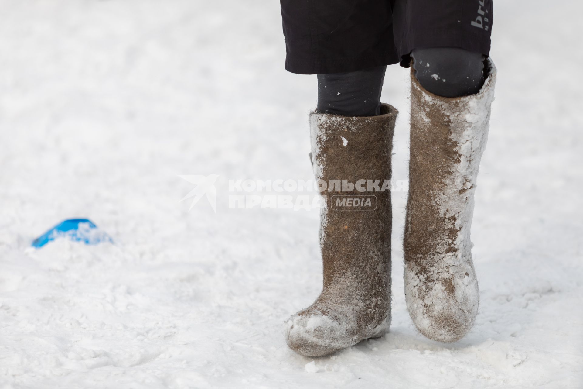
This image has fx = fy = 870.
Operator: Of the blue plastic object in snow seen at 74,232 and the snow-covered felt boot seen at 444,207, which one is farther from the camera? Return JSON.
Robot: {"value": "blue plastic object in snow"}
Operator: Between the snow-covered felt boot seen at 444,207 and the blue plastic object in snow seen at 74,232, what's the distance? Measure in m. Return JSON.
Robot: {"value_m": 0.88}
